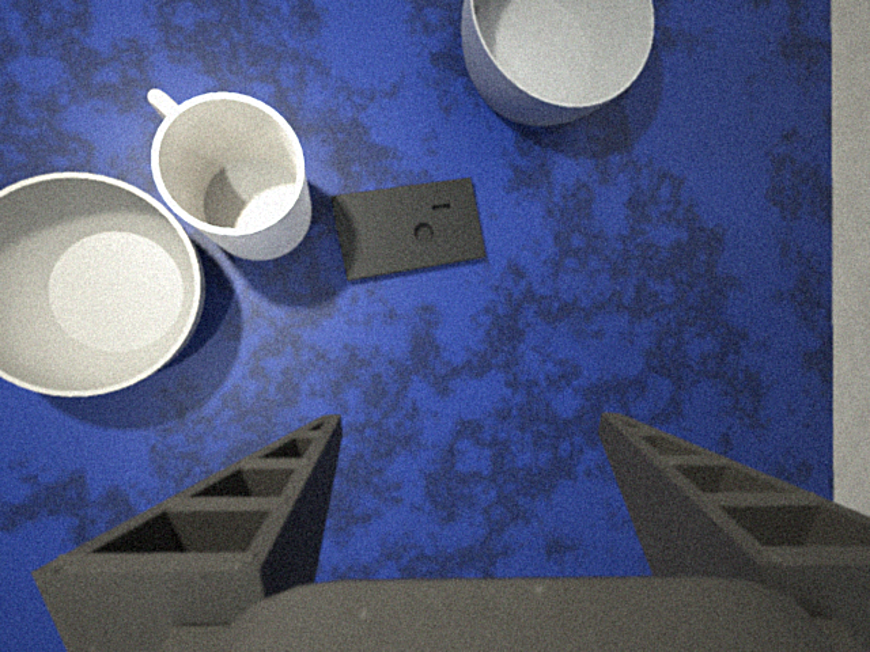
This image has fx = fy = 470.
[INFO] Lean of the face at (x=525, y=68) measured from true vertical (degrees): 90°
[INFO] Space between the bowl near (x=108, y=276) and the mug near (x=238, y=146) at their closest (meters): 0.007 m
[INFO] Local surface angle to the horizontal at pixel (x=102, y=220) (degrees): 50°
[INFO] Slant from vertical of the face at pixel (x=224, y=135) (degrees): 0°
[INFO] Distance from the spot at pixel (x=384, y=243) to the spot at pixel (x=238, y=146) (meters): 0.133 m
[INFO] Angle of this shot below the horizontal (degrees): 78°
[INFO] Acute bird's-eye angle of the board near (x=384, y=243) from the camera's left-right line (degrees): 11°
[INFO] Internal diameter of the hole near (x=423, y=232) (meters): 0.018 m
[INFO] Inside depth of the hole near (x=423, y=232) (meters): 0.008 m
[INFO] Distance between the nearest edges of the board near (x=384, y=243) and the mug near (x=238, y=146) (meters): 0.017 m
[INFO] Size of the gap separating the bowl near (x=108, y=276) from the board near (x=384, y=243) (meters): 0.107 m
